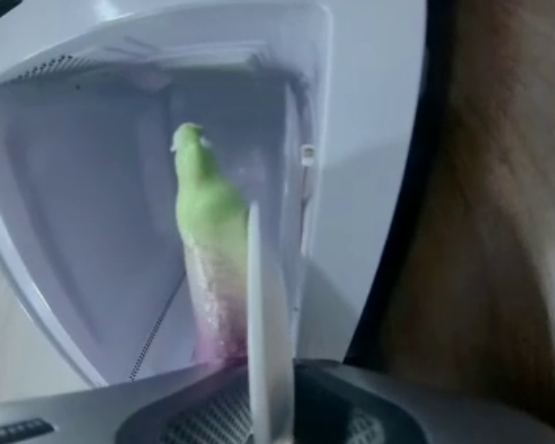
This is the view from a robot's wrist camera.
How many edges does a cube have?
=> A cube has twelve edges.
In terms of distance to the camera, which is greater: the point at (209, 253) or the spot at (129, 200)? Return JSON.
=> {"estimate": "spot at (129, 200)"}
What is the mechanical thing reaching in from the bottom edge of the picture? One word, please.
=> Gripper
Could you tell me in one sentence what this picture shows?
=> A long item that fades from green through white to pinkish purple lies inside a white hollow enclosure, with a brown surface off to the right.
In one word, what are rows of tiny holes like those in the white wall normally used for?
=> Ventilation
